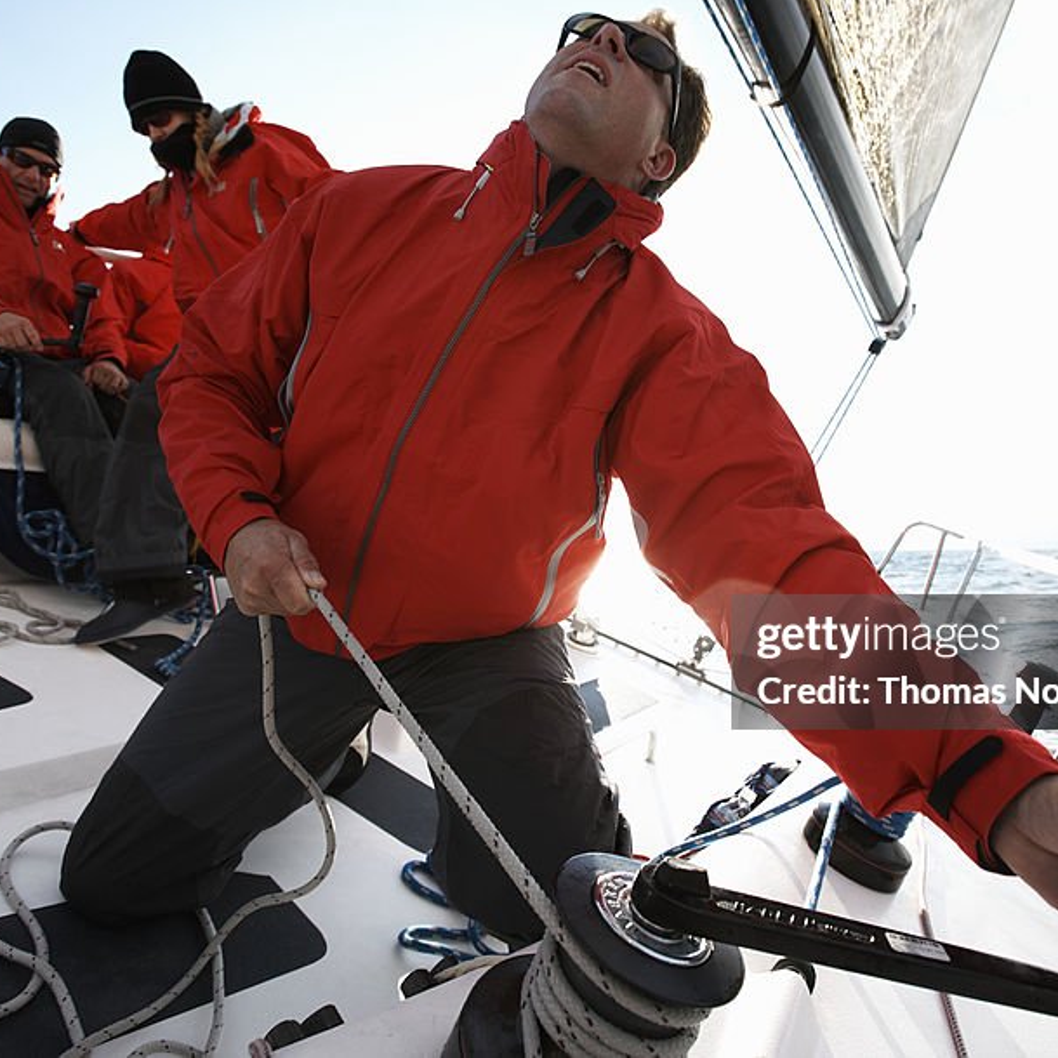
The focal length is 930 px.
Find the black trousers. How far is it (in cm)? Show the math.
Position in the image: (320, 713)
Edges: (96, 793), (591, 746)
Span in the image = sqrt((591 - 96)**2 + (793 - 746)**2) = 497 px
Physical span ~ 49.9 cm
Distance from the camera = focal length * physical span / span in the image = 930 * 49.9 / 497 = 93.4 cm
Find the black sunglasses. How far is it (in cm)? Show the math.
Position in the image: (634, 49)
Edges: (577, 13), (680, 85)
Span in the image = sqrt((680 - 577)**2 + (85 - 13)**2) = 126 px
Physical span ~ 13.8 cm
Distance from the camera = focal length * physical span / span in the image = 930 * 13.8 / 126 = 101.9 cm
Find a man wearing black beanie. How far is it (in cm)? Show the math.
Position in the image: (195, 252)
Edges: (125, 631), (195, 82)
Span in the image = sqrt((195 - 125)**2 + (631 - 82)**2) = 553 px
Physical span ~ 104.3 cm
Distance from the camera = focal length * physical span / span in the image = 930 * 104.3 / 553 = 175.4 cm
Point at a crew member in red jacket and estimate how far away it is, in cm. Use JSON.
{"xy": [490, 504], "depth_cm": 88.3}
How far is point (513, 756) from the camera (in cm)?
89.9
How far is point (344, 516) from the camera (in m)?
0.904
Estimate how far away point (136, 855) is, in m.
0.907
